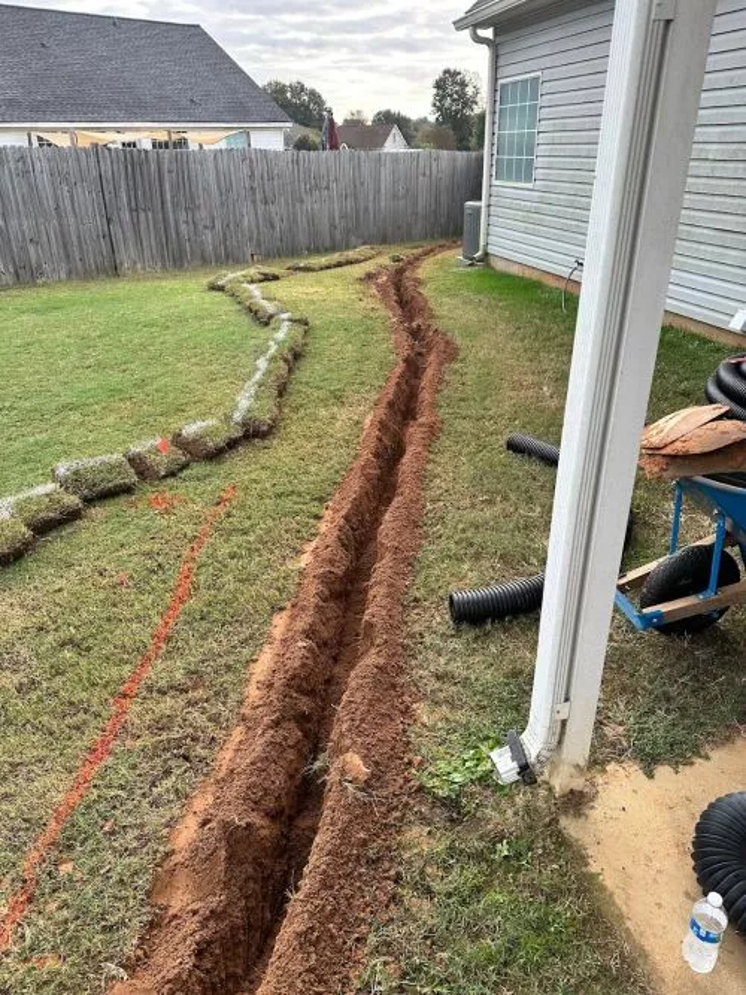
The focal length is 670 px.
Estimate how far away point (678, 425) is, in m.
2.780
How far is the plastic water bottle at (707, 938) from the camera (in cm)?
193.3
